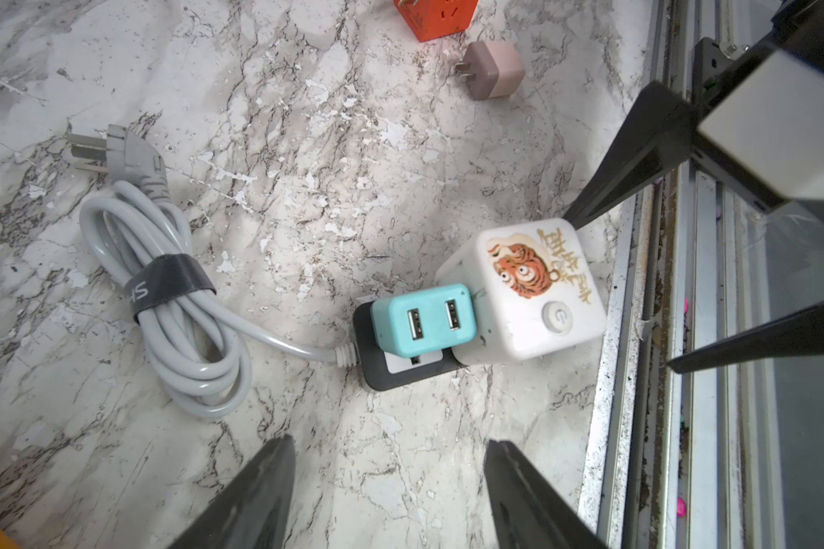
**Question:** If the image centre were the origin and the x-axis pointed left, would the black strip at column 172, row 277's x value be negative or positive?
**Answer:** positive

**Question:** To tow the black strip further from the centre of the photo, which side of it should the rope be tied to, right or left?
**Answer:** left

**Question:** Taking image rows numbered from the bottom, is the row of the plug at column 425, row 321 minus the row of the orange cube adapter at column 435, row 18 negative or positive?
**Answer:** negative

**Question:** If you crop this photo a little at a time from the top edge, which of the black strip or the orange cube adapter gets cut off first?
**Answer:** the orange cube adapter

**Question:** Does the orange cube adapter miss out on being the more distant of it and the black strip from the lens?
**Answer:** no

